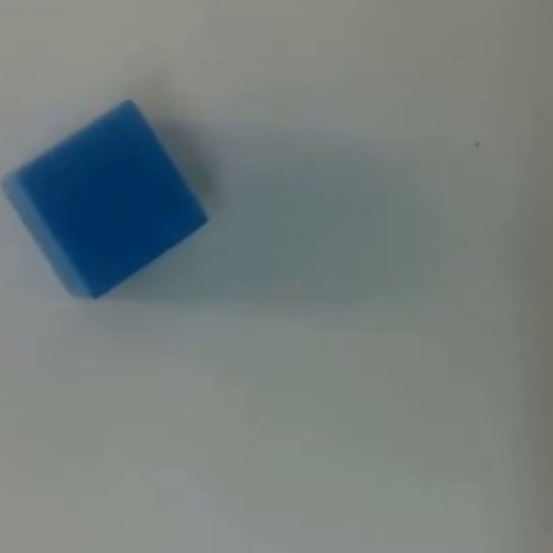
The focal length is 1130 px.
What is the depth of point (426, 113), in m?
0.292
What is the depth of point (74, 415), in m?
0.268
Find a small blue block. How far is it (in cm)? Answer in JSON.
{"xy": [106, 202], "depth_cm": 24.1}
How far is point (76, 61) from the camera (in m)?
0.260
